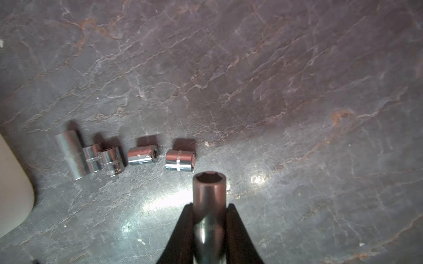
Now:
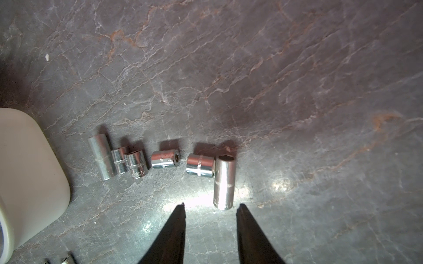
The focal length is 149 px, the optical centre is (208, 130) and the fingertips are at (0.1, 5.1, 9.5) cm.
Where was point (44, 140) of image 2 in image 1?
out of view
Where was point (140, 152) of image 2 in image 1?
[115, 149]
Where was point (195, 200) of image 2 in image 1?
[174, 195]
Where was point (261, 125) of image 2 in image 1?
[237, 121]
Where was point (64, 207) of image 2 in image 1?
[27, 212]
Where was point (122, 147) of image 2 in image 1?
[95, 144]
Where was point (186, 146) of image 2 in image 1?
[164, 142]
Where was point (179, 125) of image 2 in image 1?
[157, 121]
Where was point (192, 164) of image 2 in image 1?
[171, 159]
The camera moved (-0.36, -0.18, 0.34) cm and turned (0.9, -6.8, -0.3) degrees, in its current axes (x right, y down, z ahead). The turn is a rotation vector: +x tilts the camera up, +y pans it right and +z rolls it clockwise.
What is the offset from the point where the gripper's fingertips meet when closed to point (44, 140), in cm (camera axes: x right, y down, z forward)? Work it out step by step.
Same point in image 1: out of view, so can't triangulate
Depth by eye ≈ 18.6 cm
Right of the camera ≈ -20.7 cm
Down from the camera ≈ 1.3 cm
From the fingertips = (right, down, depth) − fingertips = (-20.7, 1.3, 18.6) − (0.1, 5.1, 9.5) = (-20.8, -3.8, 9.1) cm
Between the fingers? no
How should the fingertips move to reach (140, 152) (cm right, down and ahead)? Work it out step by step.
Same point in image 1: (115, 149)
Lens distortion: small
Corrected for the turn = (115, 149) rotated by (-0.9, 6.8, 0.3) degrees = (138, 150)
Shift in x = 138 − 140 = -2 px, too small to triangulate
Depth by eye ≈ 16.0 cm
Right of the camera ≈ -7.4 cm
Down from the camera ≈ 2.2 cm
From the fingertips = (right, down, depth) − fingertips = (-7.4, 2.2, 16.0) − (0.1, 5.1, 9.5) = (-7.5, -2.9, 6.5) cm
Between the fingers? no
